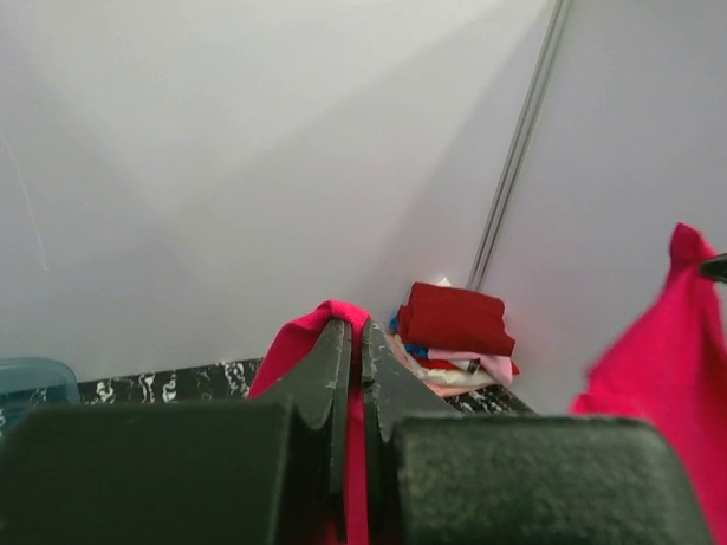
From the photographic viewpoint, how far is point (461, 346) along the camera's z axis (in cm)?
98.0

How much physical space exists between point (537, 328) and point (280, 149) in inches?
27.86

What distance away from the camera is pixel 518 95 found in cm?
104.3

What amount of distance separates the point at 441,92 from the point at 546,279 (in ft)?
1.57

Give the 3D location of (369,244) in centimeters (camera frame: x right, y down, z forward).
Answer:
(1.3, -6.3, 101.9)

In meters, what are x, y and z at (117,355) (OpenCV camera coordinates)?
(-0.453, 0.152, 0.844)

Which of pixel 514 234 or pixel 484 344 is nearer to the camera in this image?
pixel 484 344

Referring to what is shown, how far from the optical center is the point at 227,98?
0.74 m

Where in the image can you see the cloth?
(304,339)

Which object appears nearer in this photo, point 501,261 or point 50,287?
point 50,287

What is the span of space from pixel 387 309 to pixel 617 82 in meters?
0.69

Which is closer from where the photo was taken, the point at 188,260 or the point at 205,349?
the point at 188,260

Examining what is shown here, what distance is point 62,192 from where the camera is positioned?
2.225 feet

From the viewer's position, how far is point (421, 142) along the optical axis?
96.5 centimetres

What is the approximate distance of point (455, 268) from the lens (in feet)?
3.93

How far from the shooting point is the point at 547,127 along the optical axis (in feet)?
3.41

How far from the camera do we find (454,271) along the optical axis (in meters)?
1.20

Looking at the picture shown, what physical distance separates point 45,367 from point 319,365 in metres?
0.85
